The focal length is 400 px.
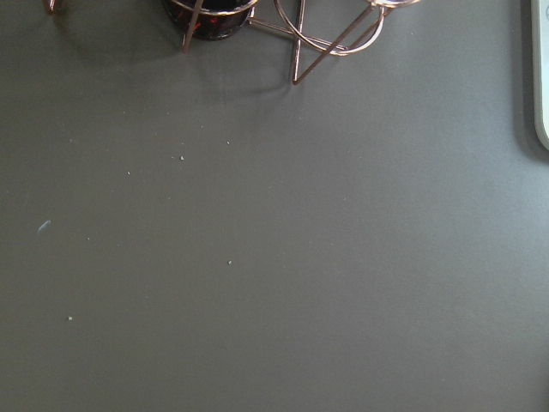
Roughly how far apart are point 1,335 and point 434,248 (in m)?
0.332

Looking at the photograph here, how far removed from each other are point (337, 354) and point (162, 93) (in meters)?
0.238

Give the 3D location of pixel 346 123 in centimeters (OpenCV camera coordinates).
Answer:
(6.1, -7.3, 34.0)

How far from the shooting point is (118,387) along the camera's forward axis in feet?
0.845

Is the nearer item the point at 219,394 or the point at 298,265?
the point at 219,394

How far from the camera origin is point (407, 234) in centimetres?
34.9

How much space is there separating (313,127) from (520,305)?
267mm

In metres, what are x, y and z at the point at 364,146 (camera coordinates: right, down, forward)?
(0.077, -0.053, 0.343)

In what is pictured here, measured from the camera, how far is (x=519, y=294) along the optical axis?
387mm

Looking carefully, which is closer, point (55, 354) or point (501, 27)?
point (55, 354)

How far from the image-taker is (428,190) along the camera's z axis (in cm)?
36.2

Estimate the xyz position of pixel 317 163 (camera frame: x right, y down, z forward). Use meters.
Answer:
(0.035, -0.037, 0.326)

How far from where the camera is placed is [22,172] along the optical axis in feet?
0.825

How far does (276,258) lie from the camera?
0.305 meters

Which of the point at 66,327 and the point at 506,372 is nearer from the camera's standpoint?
the point at 66,327

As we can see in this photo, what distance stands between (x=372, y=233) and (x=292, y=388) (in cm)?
13.8

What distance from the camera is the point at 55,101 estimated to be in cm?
26.3

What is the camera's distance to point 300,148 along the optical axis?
322 millimetres

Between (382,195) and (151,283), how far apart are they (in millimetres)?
201

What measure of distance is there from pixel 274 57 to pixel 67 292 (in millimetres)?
230

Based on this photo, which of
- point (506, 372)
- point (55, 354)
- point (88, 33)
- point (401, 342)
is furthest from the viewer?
point (506, 372)

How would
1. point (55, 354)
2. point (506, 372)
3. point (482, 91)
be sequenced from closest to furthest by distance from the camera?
point (55, 354), point (506, 372), point (482, 91)

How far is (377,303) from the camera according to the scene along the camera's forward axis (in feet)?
1.086
